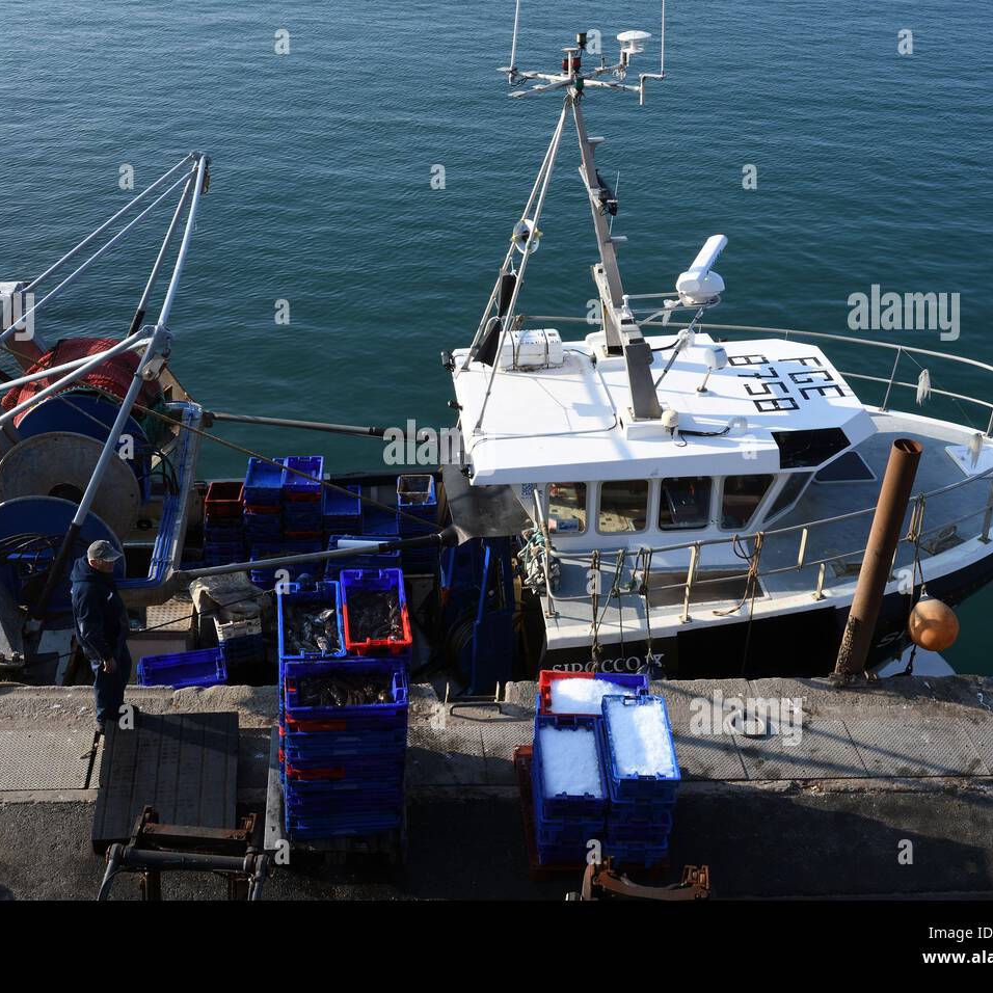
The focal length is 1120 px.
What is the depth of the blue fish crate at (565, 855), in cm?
788.3
